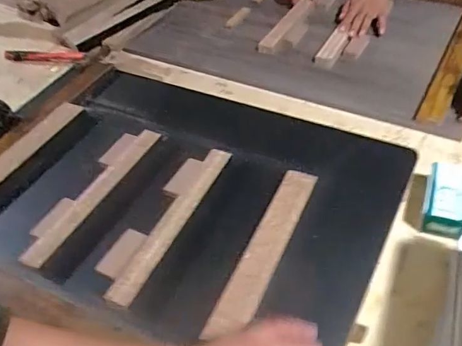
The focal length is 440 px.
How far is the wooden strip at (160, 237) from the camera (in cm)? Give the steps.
Opposite edges: (222, 151), (114, 304)
Actual size ≈ 29.6 cm
Size in pixels = √((222 − 114)² + (304 − 151)²) = 187 px
Distance = focal length × actual size / size in pixels = 440 × 29.6 / 187 = 69.6 cm
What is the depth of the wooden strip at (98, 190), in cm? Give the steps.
Opposite edges: (155, 133), (26, 265)
Actual size ≈ 31.1 cm
Size in pixels = √((155 − 26)² + (265 − 133)²) = 185 px
Distance = focal length × actual size / size in pixels = 440 × 31.1 / 185 = 74.0 cm
